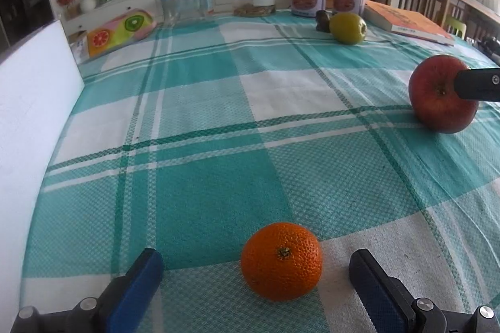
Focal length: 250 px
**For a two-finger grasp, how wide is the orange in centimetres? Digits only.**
3.3

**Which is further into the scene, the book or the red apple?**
book

